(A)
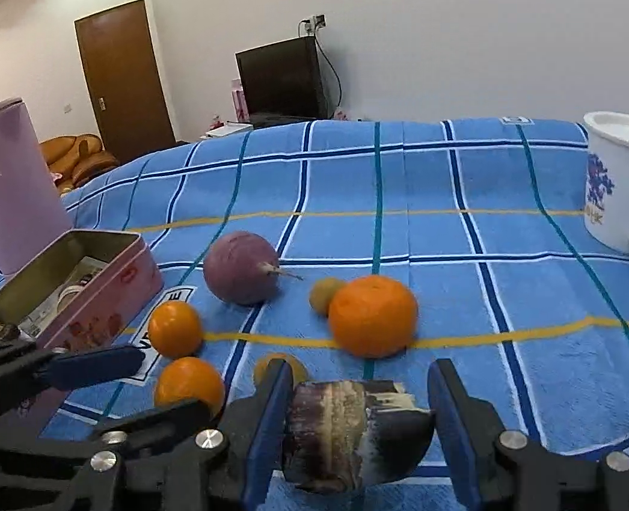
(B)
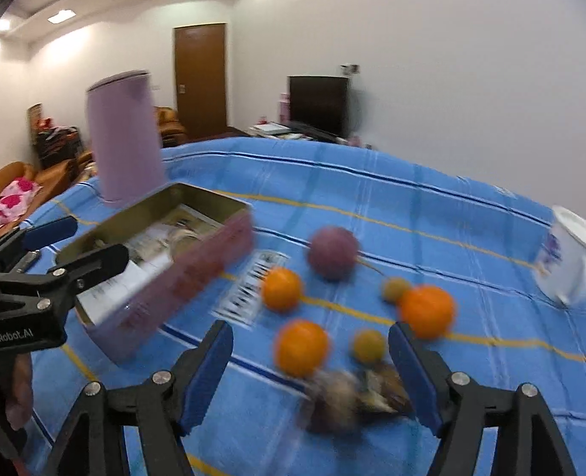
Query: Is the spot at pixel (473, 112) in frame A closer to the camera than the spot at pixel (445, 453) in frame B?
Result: No.
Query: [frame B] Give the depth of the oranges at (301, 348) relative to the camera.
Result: 6.0 inches.
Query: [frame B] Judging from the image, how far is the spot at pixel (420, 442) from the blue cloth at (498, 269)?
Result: 9.5 inches.
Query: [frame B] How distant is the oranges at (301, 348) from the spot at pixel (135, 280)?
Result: 7.7 inches.
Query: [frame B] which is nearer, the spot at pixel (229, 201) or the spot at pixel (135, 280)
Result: The spot at pixel (135, 280).
